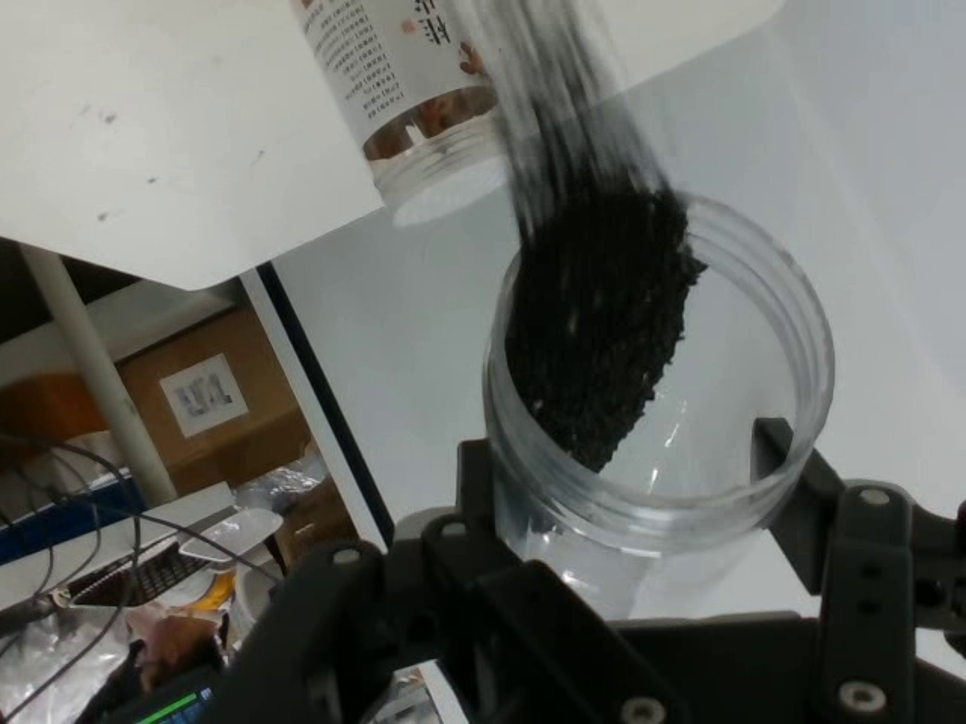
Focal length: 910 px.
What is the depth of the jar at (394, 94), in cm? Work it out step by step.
Real size ≈ 6.0 cm
Edges: (344, 118), (479, 56)
Size in the image = √((479 − 344)² + (118 − 56)²) = 149 px
Distance from the camera = focal length × real size ÷ size in the image = 910 × 6.0 ÷ 149 = 36.6 cm
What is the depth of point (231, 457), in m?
1.34
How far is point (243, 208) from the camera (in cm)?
67.0
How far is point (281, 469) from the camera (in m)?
1.34
